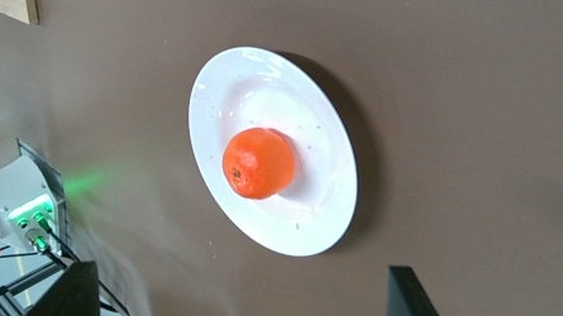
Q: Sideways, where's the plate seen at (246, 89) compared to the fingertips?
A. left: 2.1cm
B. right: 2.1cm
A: A. left: 2.1cm
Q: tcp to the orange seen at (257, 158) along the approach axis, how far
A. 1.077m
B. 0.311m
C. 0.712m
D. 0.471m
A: B. 0.311m
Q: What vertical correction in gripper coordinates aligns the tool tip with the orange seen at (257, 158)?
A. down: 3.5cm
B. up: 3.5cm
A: A. down: 3.5cm
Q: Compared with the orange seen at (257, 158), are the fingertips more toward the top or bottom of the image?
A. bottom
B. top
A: A. bottom
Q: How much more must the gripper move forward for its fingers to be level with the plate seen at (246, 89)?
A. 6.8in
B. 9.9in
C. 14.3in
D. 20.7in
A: C. 14.3in
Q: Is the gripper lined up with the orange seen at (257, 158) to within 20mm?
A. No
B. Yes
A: A. No
